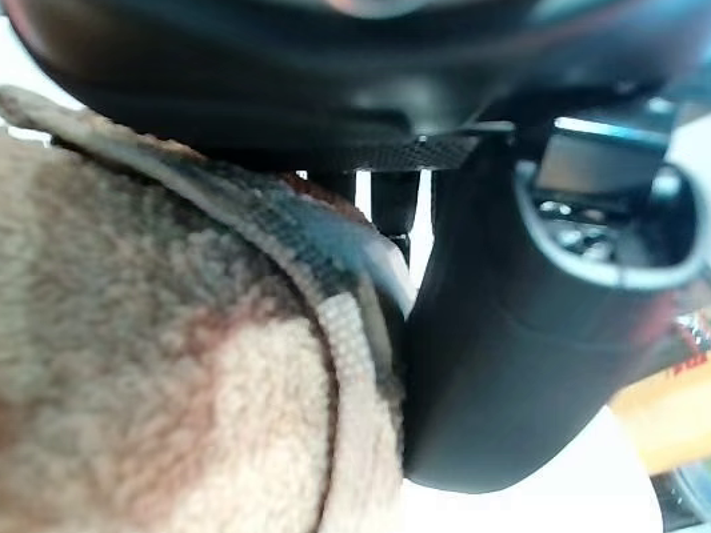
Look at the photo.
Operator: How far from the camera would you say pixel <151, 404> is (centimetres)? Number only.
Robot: 5.2
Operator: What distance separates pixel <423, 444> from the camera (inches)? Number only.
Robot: 2.8
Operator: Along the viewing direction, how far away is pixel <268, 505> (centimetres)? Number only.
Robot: 6.3
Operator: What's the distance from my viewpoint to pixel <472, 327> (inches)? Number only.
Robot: 2.4
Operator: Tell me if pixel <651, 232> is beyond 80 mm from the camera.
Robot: no
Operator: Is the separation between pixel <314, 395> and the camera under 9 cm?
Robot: yes
